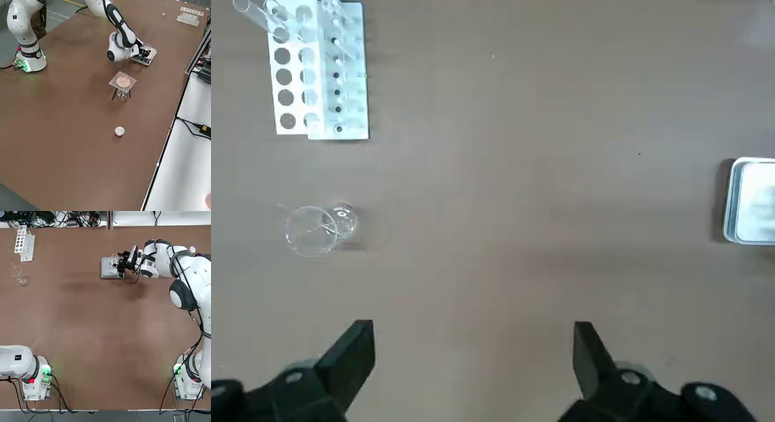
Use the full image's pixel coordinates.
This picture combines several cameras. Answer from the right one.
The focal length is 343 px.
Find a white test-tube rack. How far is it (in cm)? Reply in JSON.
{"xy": [320, 70], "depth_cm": 47.8}
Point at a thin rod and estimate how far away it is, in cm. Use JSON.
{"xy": [333, 231], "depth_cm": 59.8}
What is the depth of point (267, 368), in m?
0.633
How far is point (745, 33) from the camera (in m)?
0.571
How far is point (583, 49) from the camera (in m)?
0.571
